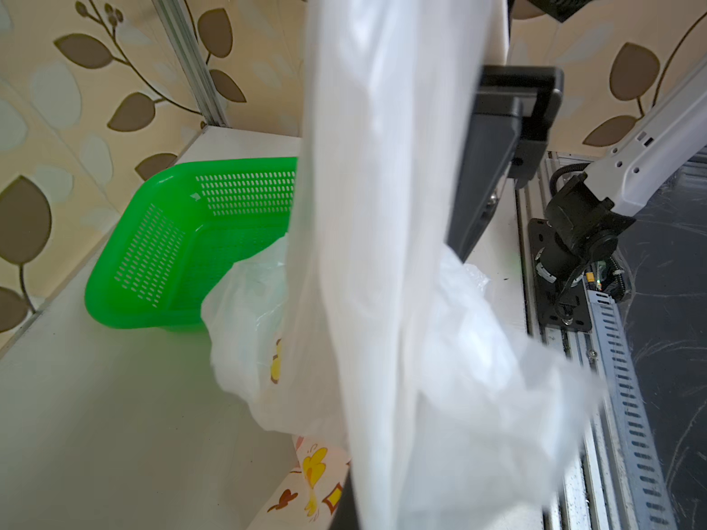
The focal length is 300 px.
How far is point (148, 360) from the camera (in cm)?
40.2
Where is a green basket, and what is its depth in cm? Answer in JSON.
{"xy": [207, 212], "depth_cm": 51.6}
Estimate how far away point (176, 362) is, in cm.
40.1
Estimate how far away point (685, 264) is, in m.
0.489
